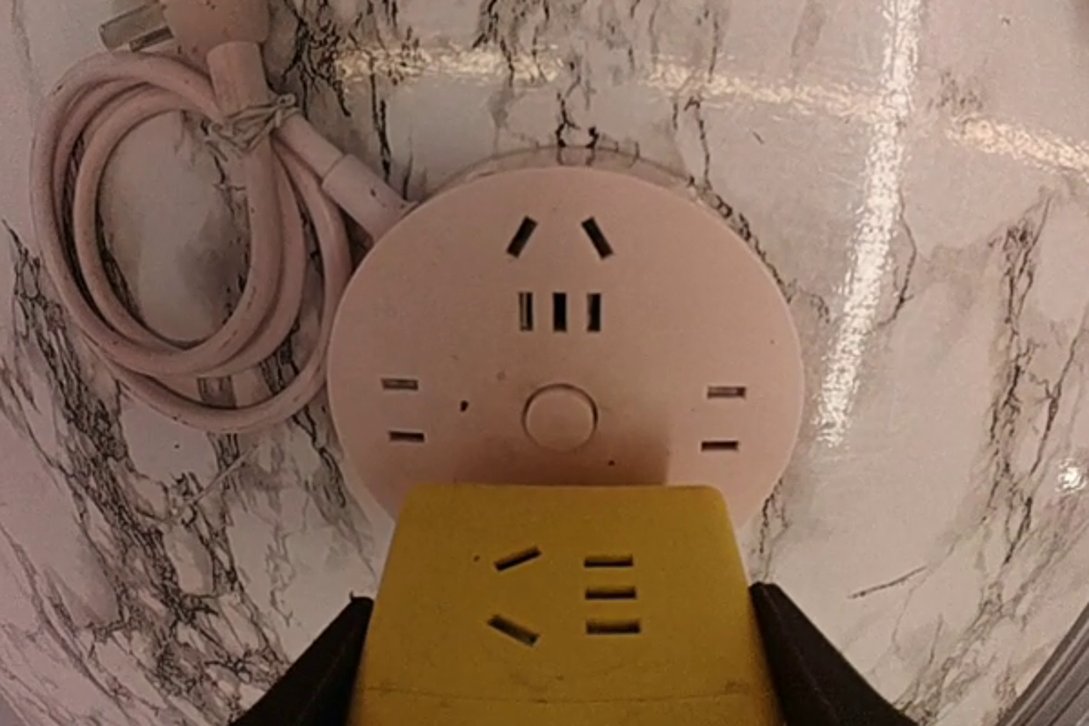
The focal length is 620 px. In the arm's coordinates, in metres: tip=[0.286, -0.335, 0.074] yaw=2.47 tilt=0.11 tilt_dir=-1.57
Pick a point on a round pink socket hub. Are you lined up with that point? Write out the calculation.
Round pink socket hub: pixel (555, 326)
Where the gripper would land: (574, 497)
Error right in the picture: about -0.003 m
Error up in the picture: about 0.040 m
Picture right, in the arm's axes = (cos(yaw), sin(yaw)) = (cos(2.47), sin(2.47)) = (-0.783, 0.622)
Picture up, in the arm's axes = (-sin(yaw), cos(yaw)) = (-0.622, -0.783)
Move = error right * picture right + error up * picture up = -0.003 * (-0.783, 0.622) + 0.040 * (-0.622, -0.783) = (-0.023, -0.033) m
Target = tip + move = (0.286, -0.335) + (-0.023, -0.033) = (0.263, -0.368) m
Distance to move = sqrt((-0.023)^2 + (-0.033)^2) = 0.040 m
Lined up (within 0.02 m)? 0.040 >= 0.02, so no
